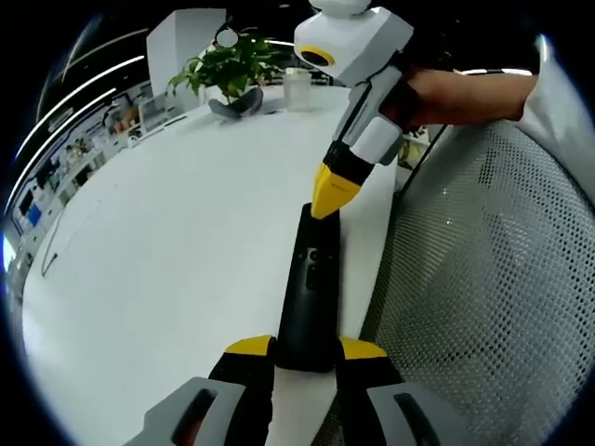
Prompt: Is pixel (211, 278) at a shallower depth than pixel (240, 177)? Write 1 for yes and 0 for no.
Response: 1

Prompt: Pixel (353, 286) vs pixel (316, 168): is the first one farther from the camera? Write 1 for yes and 0 for no.
Response: 0

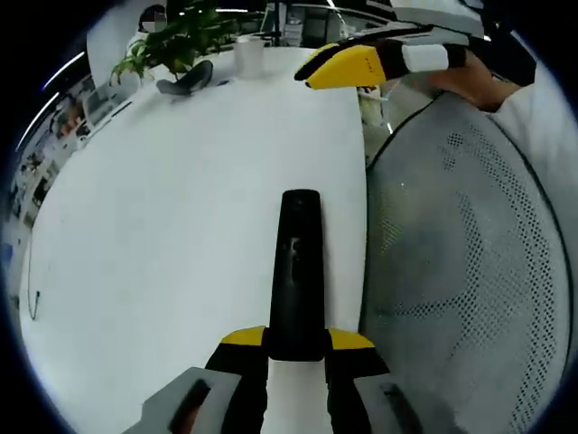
Prompt: Is pixel (432, 192) at a shallower depth than pixel (459, 212)? Write 1 for yes and 0 for no.
Response: 0

Prompt: Pixel (138, 187) vs pixel (307, 371): is the first one farther from the camera? Write 1 for yes and 0 for no.
Response: 1

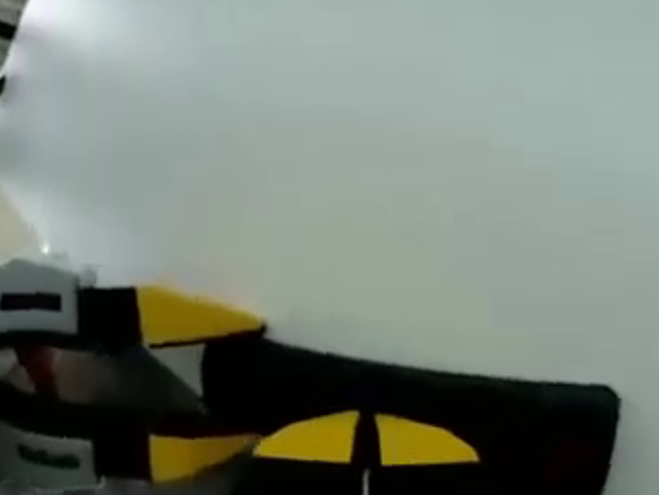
Prompt: Is pixel (245, 214) at a shallower depth than pixel (358, 23)? Write 1 for yes and 0 for no.
Response: 0

Prompt: Pixel (567, 265) vs pixel (292, 19): is the first one farther from the camera? Write 1 for yes and 0 for no.
Response: 0

